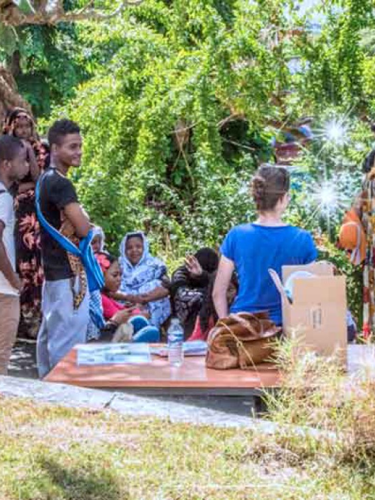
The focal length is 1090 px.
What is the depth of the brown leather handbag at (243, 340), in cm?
521.1
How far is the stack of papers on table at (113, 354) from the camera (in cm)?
565.6
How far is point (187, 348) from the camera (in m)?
5.805
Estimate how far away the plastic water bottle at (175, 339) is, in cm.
546.5
